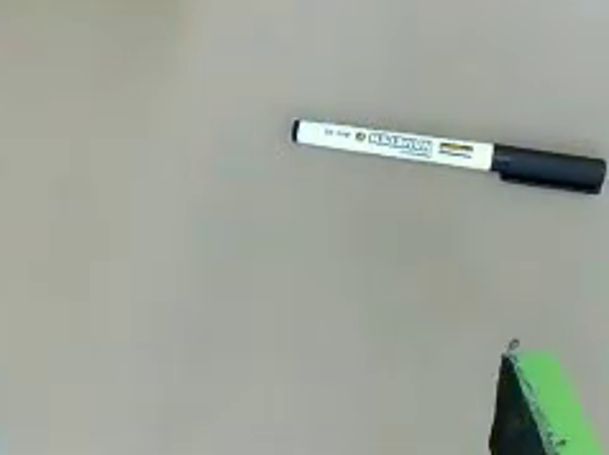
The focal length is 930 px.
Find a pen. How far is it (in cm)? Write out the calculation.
Pixel: (528, 167)
Endpoints: (292, 130), (605, 178)
Size in the image = √((605 - 292)² + (178 - 130)²) = 317 px
True size ≈ 14.0 cm
Depth = focal length · true size / size in the image = 930 · 14.0 / 317 = 41.1 cm
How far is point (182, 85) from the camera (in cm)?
42.2
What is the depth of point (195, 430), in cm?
43.7
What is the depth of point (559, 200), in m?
0.387
